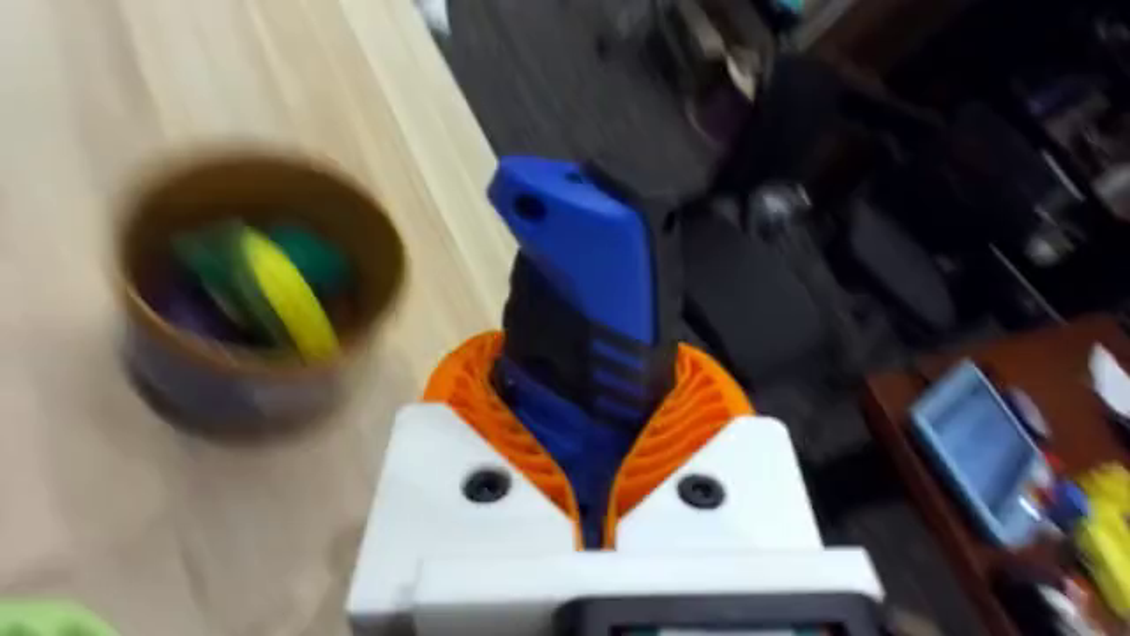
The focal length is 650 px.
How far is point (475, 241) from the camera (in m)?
0.54
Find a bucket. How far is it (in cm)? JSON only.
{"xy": [233, 391], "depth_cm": 31.5}
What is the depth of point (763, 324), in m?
1.41
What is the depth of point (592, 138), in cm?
226.6
